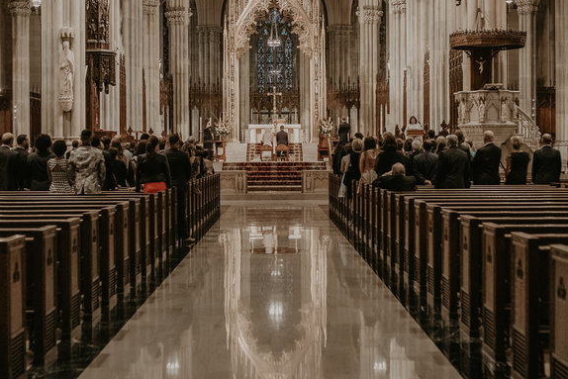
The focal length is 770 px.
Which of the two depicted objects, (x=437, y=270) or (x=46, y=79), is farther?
(x=46, y=79)

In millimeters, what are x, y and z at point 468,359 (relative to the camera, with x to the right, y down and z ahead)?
(1141, 1050, 4832)

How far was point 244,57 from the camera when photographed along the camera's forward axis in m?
40.9

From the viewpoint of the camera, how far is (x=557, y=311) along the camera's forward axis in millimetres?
3619

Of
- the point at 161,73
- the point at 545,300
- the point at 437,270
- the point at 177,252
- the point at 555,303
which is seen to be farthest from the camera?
the point at 161,73

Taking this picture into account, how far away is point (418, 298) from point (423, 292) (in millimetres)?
85

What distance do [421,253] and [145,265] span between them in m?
2.96

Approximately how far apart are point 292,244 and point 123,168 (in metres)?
3.21

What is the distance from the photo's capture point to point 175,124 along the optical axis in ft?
118

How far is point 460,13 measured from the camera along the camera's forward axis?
20.6 meters

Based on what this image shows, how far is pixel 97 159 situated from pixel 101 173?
60cm

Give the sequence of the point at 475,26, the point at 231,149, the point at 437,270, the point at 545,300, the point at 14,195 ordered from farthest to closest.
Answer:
the point at 231,149 > the point at 475,26 > the point at 14,195 > the point at 437,270 > the point at 545,300

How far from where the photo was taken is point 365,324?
5880mm

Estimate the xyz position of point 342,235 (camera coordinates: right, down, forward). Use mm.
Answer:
(928, 713, 12234)

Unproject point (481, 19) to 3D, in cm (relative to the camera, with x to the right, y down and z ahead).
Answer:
(447, -385, 1740)

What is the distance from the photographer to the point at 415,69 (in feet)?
87.9

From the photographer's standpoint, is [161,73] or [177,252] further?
[161,73]

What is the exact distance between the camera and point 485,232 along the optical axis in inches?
193

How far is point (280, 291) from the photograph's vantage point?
7297 millimetres

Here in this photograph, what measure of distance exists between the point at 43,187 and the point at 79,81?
26.2 ft

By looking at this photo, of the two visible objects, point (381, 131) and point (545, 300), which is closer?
point (545, 300)

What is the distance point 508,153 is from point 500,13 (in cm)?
352

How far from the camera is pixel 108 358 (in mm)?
4895
